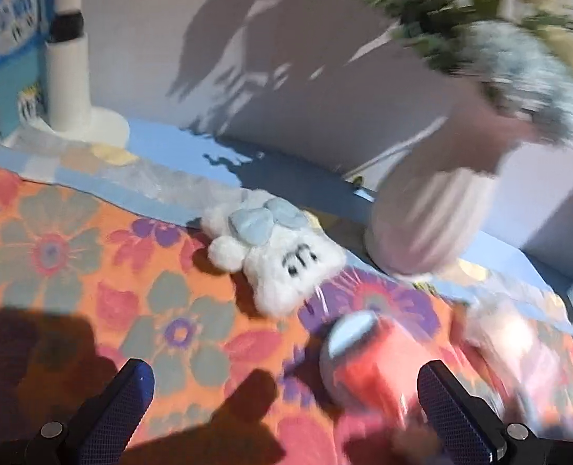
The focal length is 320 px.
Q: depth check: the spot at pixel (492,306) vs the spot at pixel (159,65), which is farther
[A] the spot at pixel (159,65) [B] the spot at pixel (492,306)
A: A
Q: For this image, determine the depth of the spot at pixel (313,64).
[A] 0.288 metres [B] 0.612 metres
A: A
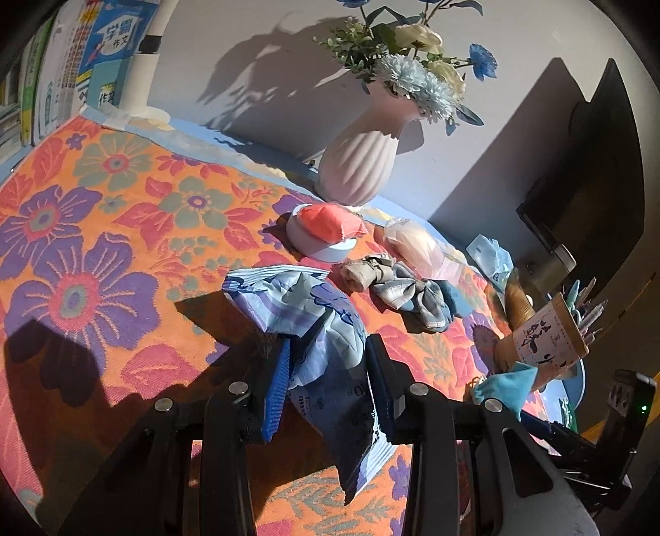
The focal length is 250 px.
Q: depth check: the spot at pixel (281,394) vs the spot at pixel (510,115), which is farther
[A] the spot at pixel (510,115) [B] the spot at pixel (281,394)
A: A
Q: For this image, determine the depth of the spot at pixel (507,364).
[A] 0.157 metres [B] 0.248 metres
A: B
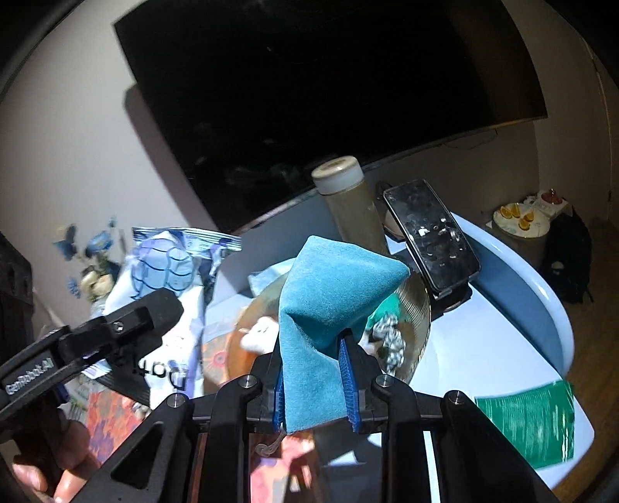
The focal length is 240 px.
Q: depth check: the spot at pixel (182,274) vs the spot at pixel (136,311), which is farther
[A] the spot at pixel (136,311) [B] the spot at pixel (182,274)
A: B
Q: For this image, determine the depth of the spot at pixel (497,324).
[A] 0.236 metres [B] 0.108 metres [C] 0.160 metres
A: A
